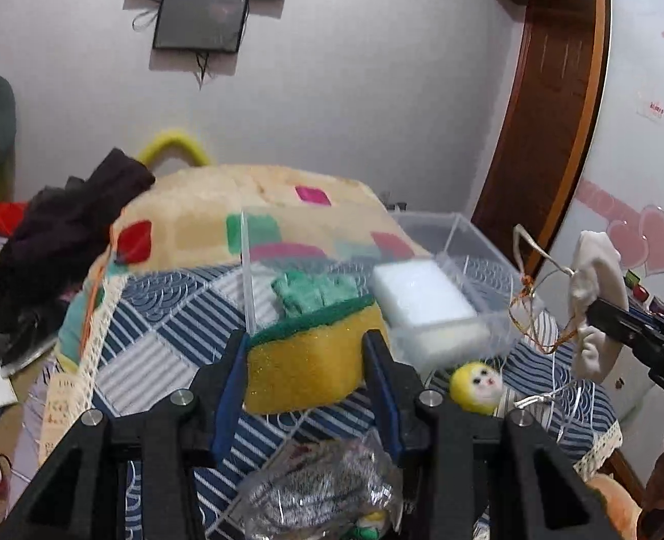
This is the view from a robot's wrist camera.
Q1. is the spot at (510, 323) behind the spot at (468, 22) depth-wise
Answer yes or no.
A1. no

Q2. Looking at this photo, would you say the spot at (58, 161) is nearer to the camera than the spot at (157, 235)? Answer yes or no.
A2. no

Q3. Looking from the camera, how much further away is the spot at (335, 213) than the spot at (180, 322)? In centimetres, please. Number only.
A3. 6.2

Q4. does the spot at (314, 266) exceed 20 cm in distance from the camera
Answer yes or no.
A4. yes

